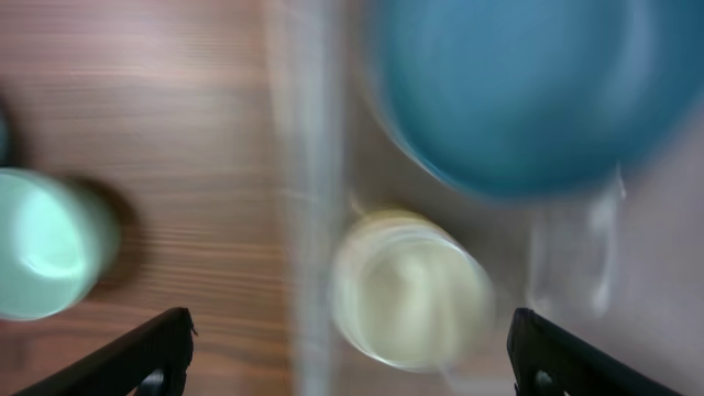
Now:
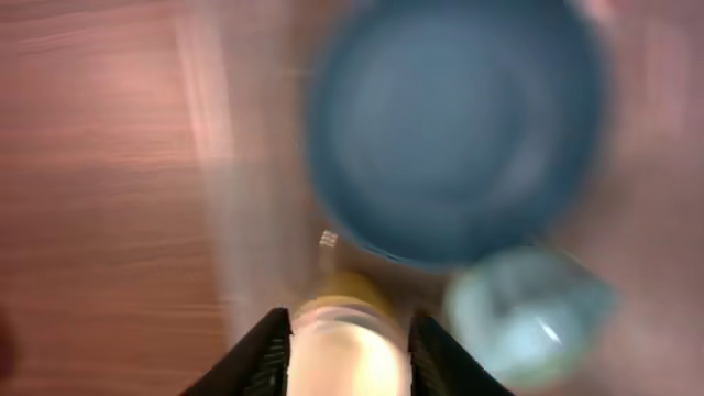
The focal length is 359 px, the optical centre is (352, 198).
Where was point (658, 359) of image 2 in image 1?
out of view
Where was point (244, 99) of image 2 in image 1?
[284, 14]
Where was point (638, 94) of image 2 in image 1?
out of view
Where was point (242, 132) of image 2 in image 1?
[280, 52]
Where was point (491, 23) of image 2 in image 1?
out of view
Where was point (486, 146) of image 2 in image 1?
[549, 76]
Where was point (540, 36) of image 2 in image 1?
out of view
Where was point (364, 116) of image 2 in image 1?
[417, 38]
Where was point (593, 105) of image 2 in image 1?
[679, 24]
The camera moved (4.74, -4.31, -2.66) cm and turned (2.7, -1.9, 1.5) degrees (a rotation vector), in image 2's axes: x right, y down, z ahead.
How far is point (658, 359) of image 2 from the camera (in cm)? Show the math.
In image 1: out of view, so can't triangulate
Estimated depth ≈ 33.3 cm
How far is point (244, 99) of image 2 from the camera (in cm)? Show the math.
In image 1: (284, 14)
Lens distortion: small
With the camera's turn undone = (284, 14) rotated by (-2.7, 1.9, -1.5) degrees = (293, 37)
Parallax in y = 37 - 99 = -62 px
Pixels from centre = 37 - 198 = -161 px
Depth = (focal length · move down - pixels from centre · move ahead) / parallax = (359 · (-4.31) - (-161) · (-2.66)) / (-62) = (-1547.29 - 428.26) / (-62) = -1975.55 / (-62) = 31.9 cm
